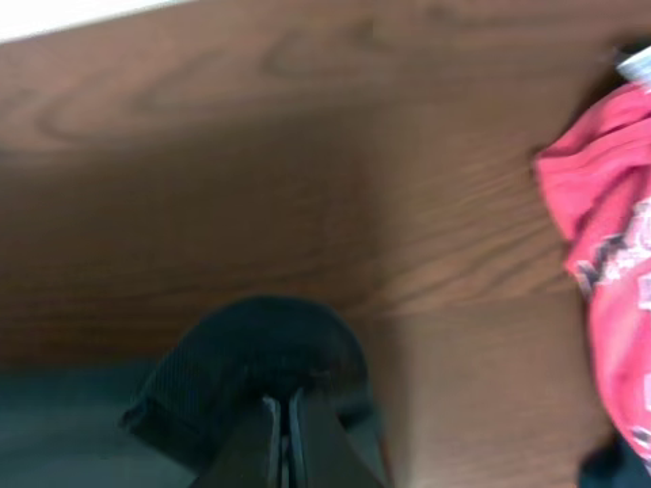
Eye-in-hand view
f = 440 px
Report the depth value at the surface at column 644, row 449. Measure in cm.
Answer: 36.1 cm
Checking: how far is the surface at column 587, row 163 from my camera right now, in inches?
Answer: 15.0 in
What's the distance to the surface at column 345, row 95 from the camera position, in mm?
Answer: 425 mm
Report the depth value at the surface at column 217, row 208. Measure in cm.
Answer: 41.5 cm
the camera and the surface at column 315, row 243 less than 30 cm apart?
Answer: No
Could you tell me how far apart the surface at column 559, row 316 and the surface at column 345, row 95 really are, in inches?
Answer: 10.9 in
